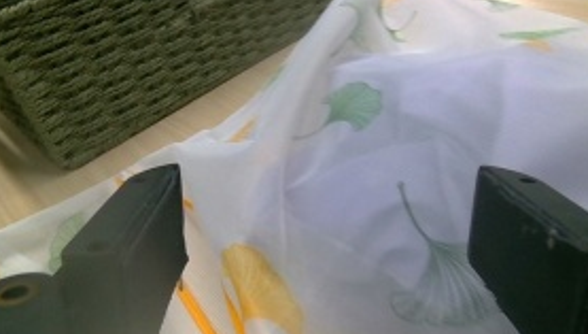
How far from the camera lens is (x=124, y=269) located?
67mm

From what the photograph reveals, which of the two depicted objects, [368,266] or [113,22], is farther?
[113,22]

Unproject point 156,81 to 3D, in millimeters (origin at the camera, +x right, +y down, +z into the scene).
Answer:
(-113, -69, 374)

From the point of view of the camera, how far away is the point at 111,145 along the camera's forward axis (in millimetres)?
366

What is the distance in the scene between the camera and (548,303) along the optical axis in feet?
0.250

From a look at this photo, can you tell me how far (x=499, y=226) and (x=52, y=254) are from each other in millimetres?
274

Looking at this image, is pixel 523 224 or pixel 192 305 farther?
pixel 192 305

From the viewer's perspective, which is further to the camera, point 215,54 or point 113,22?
point 215,54

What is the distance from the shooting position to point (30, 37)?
301 millimetres

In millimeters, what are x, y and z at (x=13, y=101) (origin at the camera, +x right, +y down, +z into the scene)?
(-211, -50, 341)

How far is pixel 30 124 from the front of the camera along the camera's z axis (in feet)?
1.113

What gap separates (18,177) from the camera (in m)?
0.359

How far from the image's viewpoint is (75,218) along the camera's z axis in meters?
0.308

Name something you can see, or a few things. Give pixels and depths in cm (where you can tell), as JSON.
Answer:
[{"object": "basket", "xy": [145, 28], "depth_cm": 35.2}, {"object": "bag", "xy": [431, 156]}]

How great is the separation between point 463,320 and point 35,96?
30.1 cm

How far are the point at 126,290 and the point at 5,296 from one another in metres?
0.016

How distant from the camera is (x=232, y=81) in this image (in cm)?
42.4

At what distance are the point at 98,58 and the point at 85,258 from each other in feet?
1.008
